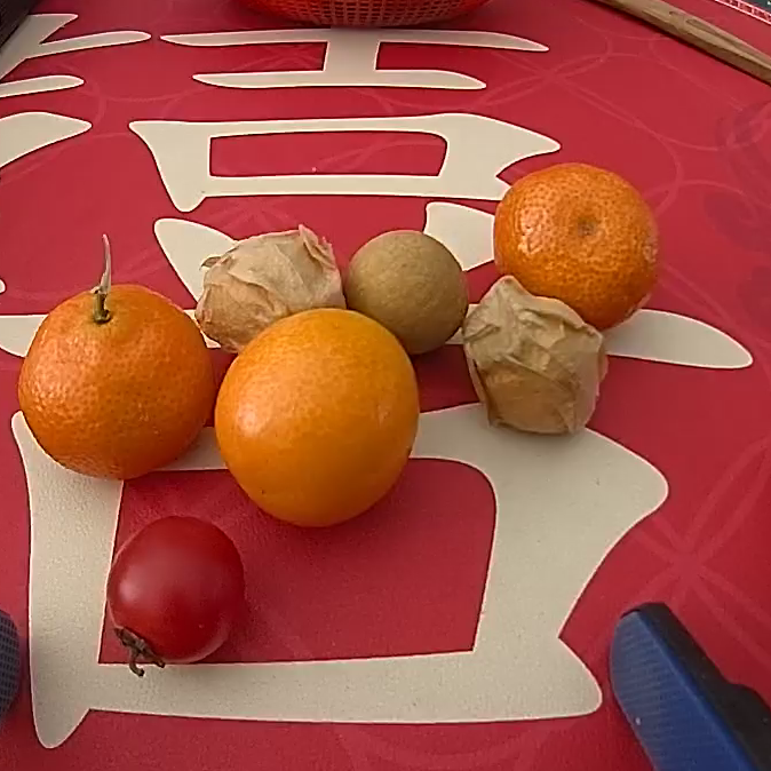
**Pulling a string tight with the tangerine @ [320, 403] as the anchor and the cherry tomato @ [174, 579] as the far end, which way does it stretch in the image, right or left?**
Left

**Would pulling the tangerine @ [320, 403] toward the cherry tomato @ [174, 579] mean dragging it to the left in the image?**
Yes

